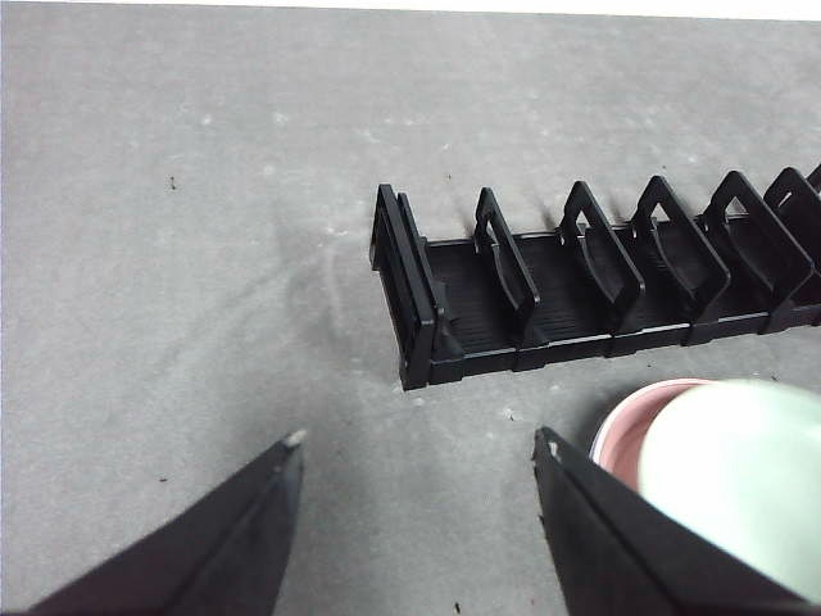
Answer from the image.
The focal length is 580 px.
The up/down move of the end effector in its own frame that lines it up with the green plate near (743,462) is 16.3 centimetres down.
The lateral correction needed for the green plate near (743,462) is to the right.
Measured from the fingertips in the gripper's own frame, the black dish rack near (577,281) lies 12.2 centimetres right, 6.8 centimetres down and 32.9 centimetres forward.
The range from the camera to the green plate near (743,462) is 39.3 centimetres.
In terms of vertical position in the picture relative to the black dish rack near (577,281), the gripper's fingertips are further down.
